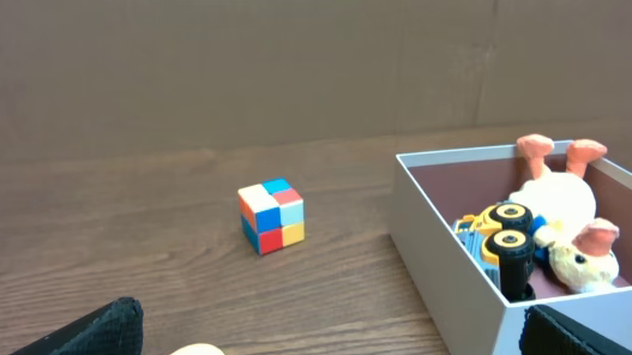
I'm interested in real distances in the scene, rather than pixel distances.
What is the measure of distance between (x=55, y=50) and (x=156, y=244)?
309 millimetres

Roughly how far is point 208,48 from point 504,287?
46.3 cm

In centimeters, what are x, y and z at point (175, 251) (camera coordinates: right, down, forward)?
(-13.8, 7.3, 39.1)

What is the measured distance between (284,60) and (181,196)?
0.778 feet

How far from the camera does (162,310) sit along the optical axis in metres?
0.326

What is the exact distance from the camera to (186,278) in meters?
0.356

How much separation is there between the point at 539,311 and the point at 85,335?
0.096 metres

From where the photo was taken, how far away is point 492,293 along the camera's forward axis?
0.212 m

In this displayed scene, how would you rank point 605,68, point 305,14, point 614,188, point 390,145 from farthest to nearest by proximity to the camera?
point 605,68, point 390,145, point 305,14, point 614,188

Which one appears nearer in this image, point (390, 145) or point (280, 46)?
point (280, 46)

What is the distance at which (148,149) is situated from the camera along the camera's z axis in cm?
59.3

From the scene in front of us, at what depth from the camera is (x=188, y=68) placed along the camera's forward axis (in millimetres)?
547

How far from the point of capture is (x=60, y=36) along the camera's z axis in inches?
19.91

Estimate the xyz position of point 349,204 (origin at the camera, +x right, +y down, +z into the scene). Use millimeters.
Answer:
(40, 32, 458)

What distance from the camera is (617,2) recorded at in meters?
0.592

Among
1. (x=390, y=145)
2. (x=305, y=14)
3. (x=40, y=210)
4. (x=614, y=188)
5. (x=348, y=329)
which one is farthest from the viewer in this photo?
(x=390, y=145)

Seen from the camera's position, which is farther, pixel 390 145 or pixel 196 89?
pixel 390 145

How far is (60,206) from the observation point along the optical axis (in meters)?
0.469

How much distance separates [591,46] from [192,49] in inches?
24.87

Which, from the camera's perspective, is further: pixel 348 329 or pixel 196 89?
pixel 196 89

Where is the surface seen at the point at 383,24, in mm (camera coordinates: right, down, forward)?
(97, -220, 557)

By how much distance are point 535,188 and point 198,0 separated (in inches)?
17.97

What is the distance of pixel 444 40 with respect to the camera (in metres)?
0.580
